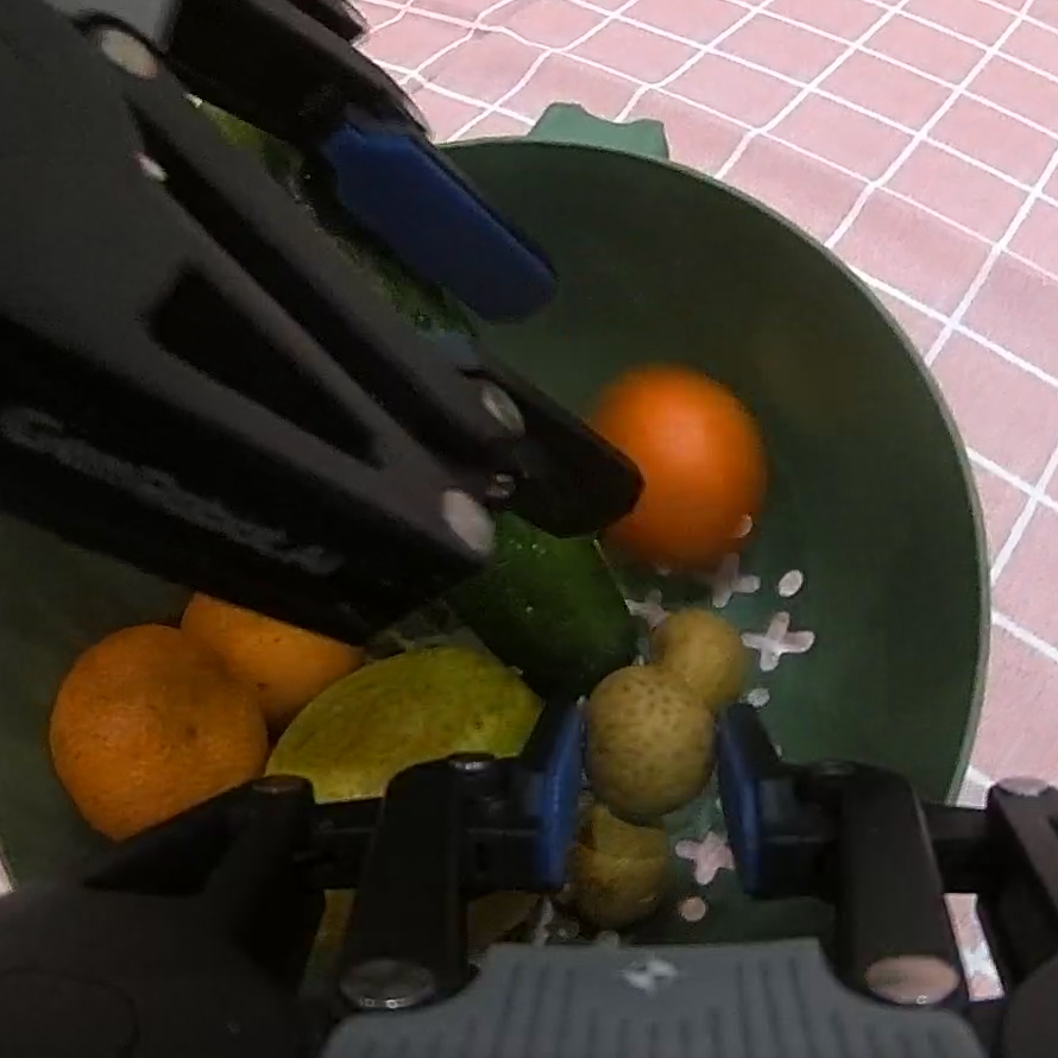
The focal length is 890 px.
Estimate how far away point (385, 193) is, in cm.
12.7
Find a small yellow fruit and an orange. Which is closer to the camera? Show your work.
Small yellow fruit: pixel (696, 644), depth ~ 17.6 cm
Orange: pixel (153, 730), depth ~ 14.7 cm
Compare the depths: 14.7 < 17.6
Closer to the camera: orange
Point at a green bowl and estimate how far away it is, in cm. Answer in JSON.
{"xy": [675, 269], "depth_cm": 17.2}
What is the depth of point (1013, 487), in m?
0.211
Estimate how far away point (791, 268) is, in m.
0.151
